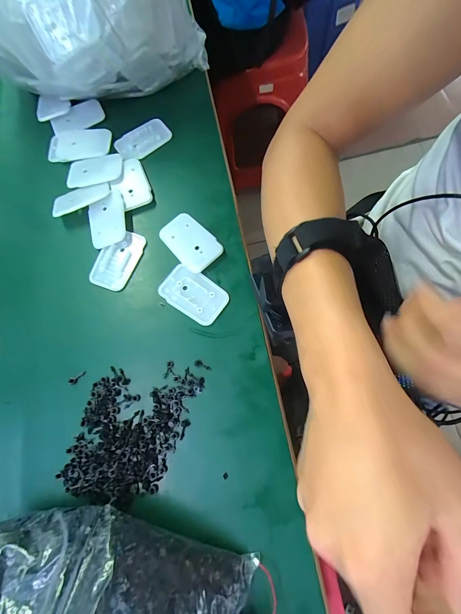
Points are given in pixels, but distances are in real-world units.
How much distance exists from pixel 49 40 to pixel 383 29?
1.004 ft

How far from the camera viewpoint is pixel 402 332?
0.617 feet

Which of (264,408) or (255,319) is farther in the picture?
(255,319)

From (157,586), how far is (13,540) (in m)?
0.11

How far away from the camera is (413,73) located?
183 millimetres

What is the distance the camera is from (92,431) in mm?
248

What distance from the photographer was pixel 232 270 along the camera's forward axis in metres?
0.29

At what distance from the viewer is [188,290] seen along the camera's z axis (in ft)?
0.92

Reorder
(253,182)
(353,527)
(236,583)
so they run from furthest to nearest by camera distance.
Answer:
1. (253,182)
2. (236,583)
3. (353,527)

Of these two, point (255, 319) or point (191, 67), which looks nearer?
point (255, 319)

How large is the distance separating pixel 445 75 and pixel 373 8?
6.6 cm

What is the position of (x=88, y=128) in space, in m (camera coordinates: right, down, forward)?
(-0.183, -0.230, 0.344)

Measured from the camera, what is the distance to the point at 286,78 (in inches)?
30.14

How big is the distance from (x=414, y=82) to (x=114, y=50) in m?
0.29

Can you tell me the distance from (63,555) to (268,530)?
0.15 metres

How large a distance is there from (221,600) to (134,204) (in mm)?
363

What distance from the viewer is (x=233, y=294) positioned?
27.8 cm

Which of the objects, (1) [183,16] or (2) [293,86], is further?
(2) [293,86]

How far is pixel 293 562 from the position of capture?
214mm

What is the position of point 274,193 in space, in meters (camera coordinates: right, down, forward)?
(0.041, -0.107, 0.250)

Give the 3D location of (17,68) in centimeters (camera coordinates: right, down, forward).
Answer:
(-23.9, -26.8, 30.0)

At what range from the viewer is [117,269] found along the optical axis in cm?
29.4

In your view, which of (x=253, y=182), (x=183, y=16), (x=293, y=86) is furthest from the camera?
(x=253, y=182)
